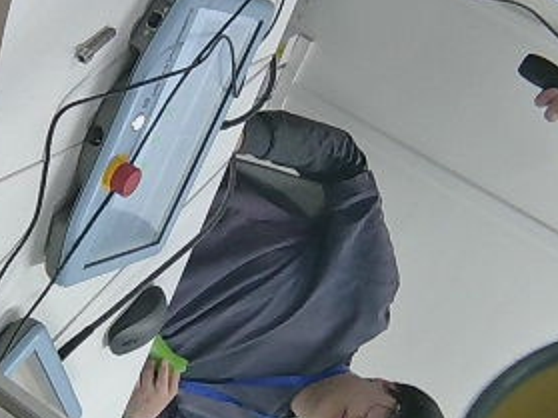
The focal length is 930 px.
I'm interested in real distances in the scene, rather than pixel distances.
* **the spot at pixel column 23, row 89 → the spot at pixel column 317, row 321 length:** 97.4 centimeters
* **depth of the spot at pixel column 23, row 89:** 64.8 centimeters
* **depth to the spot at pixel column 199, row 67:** 83.8 centimeters
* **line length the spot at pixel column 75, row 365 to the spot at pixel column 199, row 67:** 41.7 centimeters
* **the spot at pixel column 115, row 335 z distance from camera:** 112.3 centimeters
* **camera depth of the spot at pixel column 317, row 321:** 155.1 centimeters
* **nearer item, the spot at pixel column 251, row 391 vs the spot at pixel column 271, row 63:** The spot at pixel column 271, row 63
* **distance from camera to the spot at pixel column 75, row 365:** 106.4 centimeters
